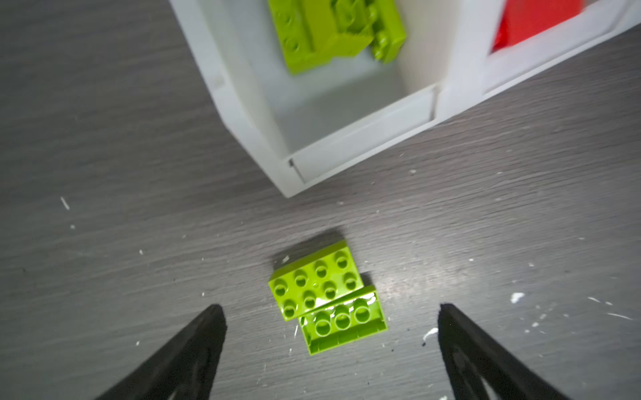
The left-right offset of the lime green lego at (390, 35) with respect to the end effector is 4 cm right.
The remaining forward travel before the fingers are even with the lime green studded plastic brick at (319, 278) is 6 cm.
From the hand camera's perspective, the lime green lego at (390, 35) is offset from the gripper centerline by 11 cm up.
